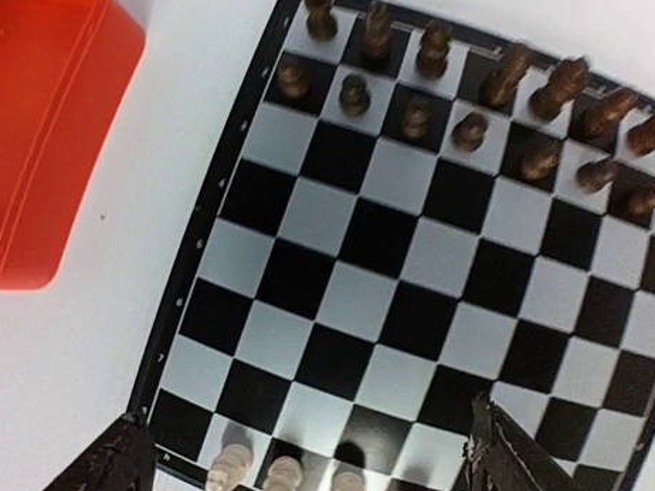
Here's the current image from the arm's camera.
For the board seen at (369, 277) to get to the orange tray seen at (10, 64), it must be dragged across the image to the left.
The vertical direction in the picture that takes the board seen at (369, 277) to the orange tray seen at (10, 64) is up.
